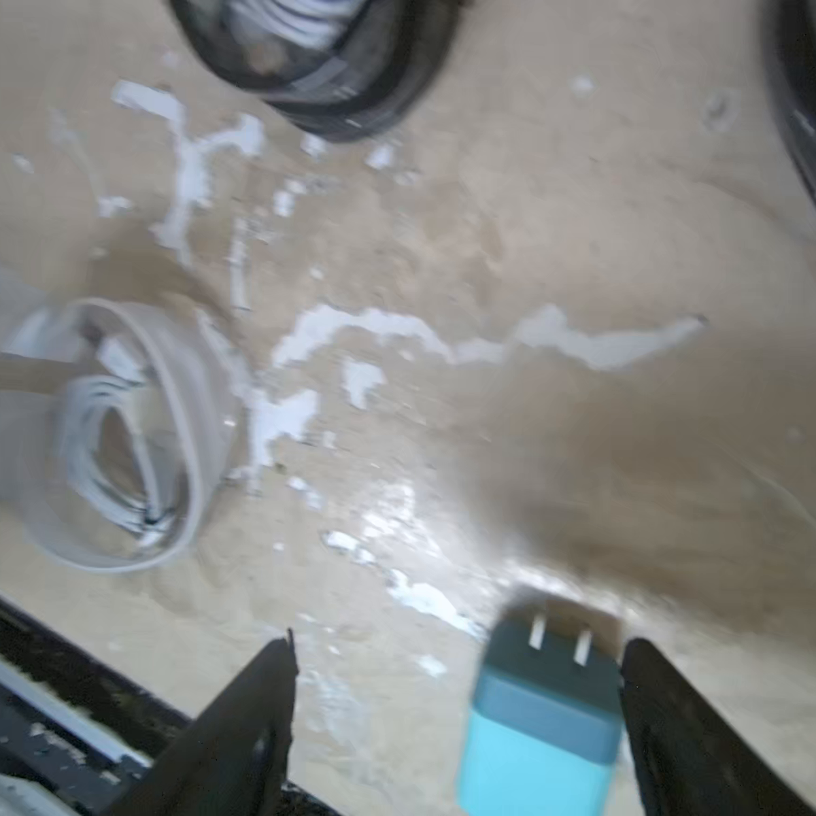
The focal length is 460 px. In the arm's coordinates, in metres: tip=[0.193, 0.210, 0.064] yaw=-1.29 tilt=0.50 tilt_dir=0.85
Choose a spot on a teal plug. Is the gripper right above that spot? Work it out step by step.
Teal plug: pixel (544, 721)
Where the gripper would land: (508, 564)
Gap right in the image ~ 0.015 m
Gap up in the image ~ -0.029 m
Image right, in the arm's axes = (cos(yaw), sin(yaw)) = (cos(-1.29), sin(-1.29)) = (0.277, -0.961)
Image up, in the arm's axes = (-sin(yaw), cos(yaw)) = (0.961, 0.277)
Move = gap right * image right + gap up * image up = 0.015 * (0.277, -0.961) + (-0.029) * (0.961, 0.277) = (-0.024, -0.022) m
Goal = tip + move = (0.193, 0.210) + (-0.024, -0.022) = (0.169, 0.188) m
Length of the move = sqrt((-0.024)**2 + (-0.022)**2) = 0.033 m
Lined up (within 0.02 m)? 0.033 >= 0.02, so no
